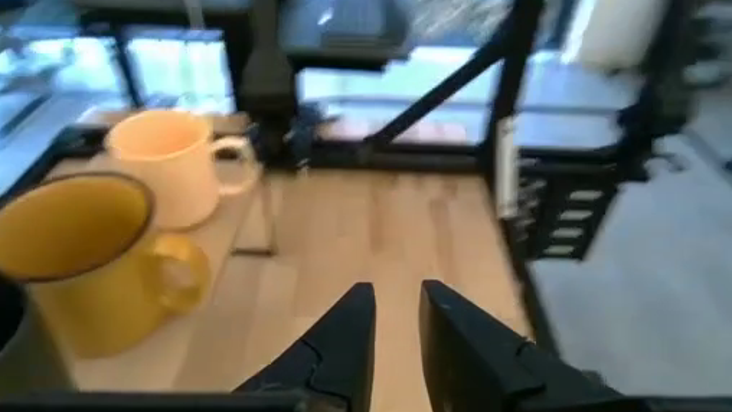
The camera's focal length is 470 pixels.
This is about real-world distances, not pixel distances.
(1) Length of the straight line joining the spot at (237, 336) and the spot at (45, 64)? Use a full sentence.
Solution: In the real scene, the spot at (237, 336) and the spot at (45, 64) are separated by 347.5cm, point to point.
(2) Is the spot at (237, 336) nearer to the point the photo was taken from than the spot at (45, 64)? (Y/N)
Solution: Y
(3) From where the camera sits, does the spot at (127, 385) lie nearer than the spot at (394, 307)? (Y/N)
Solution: Y
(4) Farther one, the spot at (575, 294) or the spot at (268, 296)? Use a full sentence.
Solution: Between the spot at (575, 294) and the spot at (268, 296), the more distant from the lens is the spot at (575, 294).
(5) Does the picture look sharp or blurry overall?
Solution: It looks blurry overall, with the mugs and background out of focus.
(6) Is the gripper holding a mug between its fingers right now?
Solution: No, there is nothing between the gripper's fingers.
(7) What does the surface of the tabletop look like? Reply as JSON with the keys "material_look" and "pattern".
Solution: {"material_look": "light wood", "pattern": "plank-like strips in lighter and darker tan"}
